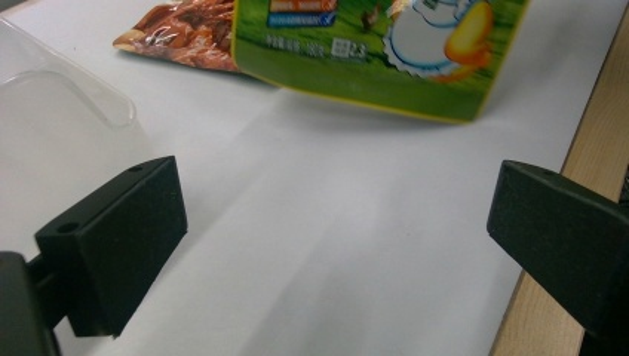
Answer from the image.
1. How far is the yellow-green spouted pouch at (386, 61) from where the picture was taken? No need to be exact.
7 in
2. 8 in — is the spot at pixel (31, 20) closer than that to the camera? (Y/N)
N
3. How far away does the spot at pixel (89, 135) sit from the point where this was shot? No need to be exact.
5 in
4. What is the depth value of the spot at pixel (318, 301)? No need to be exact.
6 in
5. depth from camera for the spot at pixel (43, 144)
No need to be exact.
4 in
